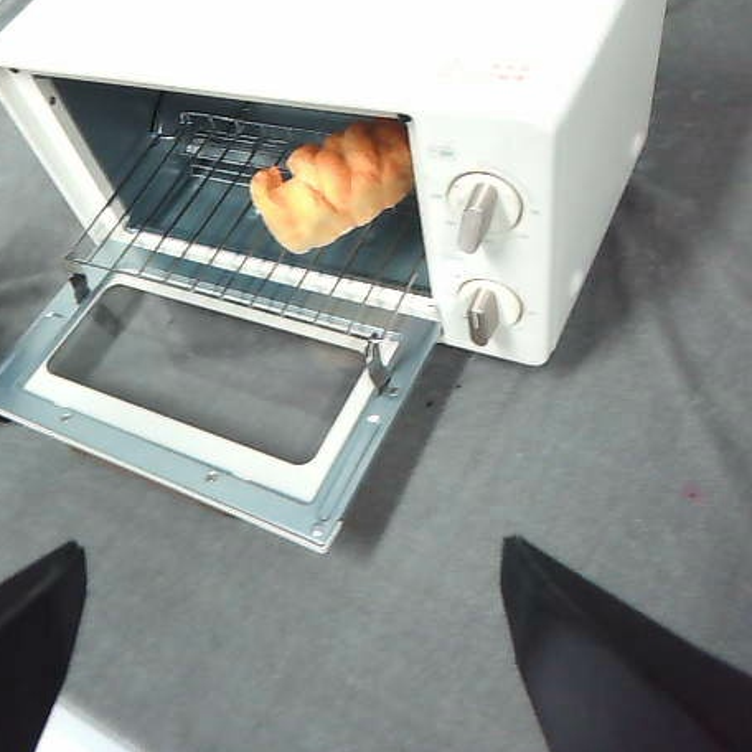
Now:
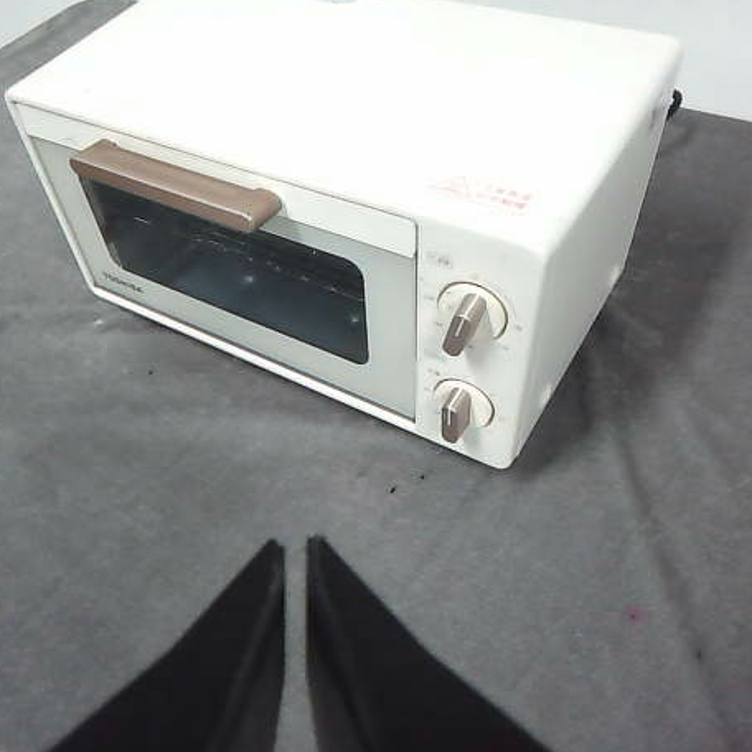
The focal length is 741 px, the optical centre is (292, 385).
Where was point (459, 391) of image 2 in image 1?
[483, 291]
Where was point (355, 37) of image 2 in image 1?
out of view
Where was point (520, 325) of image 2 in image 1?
[536, 209]
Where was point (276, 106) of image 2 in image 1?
[249, 19]
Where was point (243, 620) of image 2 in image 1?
on the gripper
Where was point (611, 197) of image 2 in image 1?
[618, 55]
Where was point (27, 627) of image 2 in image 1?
[89, 584]
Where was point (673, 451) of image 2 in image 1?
[719, 320]
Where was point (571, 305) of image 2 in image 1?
[590, 182]
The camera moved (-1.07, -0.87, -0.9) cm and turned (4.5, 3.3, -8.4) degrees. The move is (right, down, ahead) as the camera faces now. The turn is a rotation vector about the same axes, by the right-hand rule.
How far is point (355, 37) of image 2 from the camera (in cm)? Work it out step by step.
Same point in image 1: out of view, so can't triangulate
Depth ≈ 46.4 cm
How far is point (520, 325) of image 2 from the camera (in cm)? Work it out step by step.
Same point in image 1: (536, 209)
Lens distortion: small
Corrected for the turn = (536, 209) rotated by (-4.5, -3.3, 8.4) degrees = (505, 305)
Parallax in y = 305 - 325 = -20 px
Pixels from centre = 305 - 385 = -80 px
Depth = (focal length · move down - pixels from centre · move ahead) / parallax = (741 · (-0.87) - (-80) · (-0.9)) / (-20) = (-644.67 - 72) / (-20) = -716.67 / (-20) = 35.8 cm
